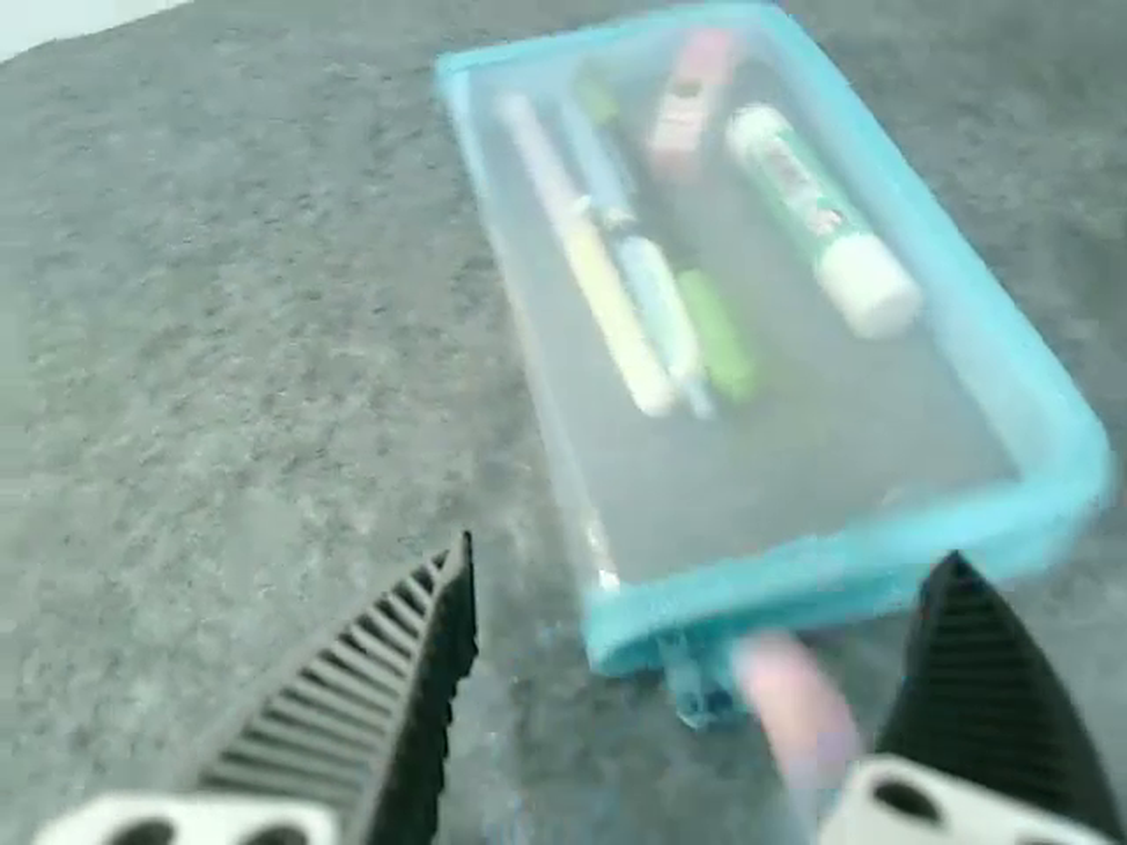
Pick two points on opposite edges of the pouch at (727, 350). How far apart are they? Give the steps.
Real size ~ 11.7 cm
Edge pixels: (534, 401), (996, 281)
Apparent size = sqrt((996 - 534)**2 + (401 - 281)**2) = 477 px
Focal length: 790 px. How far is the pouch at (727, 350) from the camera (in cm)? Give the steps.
Depth = focal length * real size / apparent size = 790 * 11.7 / 477 = 19.4 cm
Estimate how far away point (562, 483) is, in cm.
19.9
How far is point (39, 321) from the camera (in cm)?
25.6
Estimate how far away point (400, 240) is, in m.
0.245
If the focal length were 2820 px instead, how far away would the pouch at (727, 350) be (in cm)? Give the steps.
Depth = focal length * real size / apparent size = 2820 * 11.7 / 477 = 69.2 cm
